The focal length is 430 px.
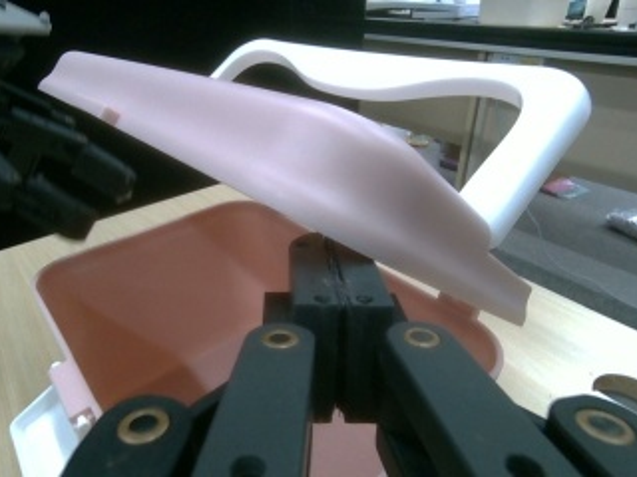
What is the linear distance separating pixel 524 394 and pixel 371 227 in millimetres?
309

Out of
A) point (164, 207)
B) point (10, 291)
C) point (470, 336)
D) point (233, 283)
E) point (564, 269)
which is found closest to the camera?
point (470, 336)

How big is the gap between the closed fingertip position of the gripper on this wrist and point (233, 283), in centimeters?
23.5

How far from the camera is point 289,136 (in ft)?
0.277

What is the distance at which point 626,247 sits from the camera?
1.687 metres

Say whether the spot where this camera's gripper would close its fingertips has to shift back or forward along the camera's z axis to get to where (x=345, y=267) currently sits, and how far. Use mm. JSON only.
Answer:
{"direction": "back", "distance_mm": 21}

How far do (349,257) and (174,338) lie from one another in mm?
265

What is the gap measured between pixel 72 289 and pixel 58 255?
27.9cm

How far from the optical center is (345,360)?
7.9cm

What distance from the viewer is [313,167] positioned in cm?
8.3

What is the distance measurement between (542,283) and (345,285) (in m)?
1.591

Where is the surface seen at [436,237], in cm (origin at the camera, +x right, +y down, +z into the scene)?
(2.4, 0.0, 9.2)

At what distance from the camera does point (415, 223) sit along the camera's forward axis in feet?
0.291

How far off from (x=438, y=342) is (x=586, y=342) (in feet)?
1.244

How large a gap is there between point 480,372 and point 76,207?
0.242 m

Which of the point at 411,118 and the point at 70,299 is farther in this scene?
the point at 411,118

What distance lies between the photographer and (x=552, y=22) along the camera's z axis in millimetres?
1300

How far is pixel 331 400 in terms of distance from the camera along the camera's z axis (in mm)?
80

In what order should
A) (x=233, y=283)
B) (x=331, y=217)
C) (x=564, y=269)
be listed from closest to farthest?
(x=331, y=217) < (x=233, y=283) < (x=564, y=269)

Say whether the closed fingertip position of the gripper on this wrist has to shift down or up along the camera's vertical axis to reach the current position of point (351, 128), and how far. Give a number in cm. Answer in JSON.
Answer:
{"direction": "up", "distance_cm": 2.7}

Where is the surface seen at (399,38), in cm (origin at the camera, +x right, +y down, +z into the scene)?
(25.6, -64.4, 141.0)

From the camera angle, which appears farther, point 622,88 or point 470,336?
point 622,88

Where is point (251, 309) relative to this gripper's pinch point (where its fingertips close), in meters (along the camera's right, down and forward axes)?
(-0.056, 0.052, 0.243)

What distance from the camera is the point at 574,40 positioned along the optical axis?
3.293 ft

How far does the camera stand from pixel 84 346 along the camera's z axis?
274 millimetres

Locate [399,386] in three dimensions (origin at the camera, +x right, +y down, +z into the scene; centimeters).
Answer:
(1.2, 2.2, 6.6)

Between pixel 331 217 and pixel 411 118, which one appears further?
pixel 411 118
